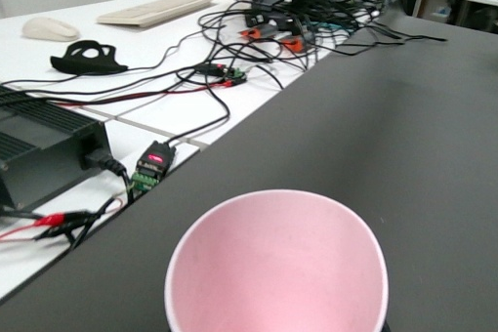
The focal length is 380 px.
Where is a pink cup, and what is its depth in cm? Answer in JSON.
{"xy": [276, 284], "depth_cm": 16.0}
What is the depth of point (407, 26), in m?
1.234
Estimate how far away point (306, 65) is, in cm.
82.9
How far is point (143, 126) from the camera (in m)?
0.549
